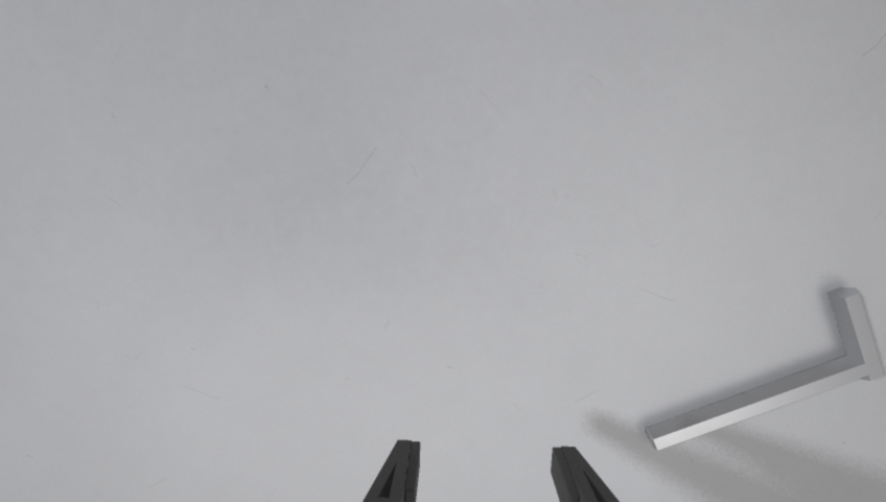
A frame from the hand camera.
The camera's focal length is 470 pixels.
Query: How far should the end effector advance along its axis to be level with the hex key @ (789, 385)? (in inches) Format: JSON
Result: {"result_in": 2.3}
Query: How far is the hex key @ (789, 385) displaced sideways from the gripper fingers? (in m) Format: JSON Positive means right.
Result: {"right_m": 0.114}
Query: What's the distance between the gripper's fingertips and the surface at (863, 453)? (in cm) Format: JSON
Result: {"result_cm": 16.9}
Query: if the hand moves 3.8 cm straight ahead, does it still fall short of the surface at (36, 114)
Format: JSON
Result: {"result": true}
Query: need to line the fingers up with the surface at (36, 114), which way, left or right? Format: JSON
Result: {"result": "left"}
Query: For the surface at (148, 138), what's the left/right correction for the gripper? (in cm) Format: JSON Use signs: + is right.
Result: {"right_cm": -11.9}
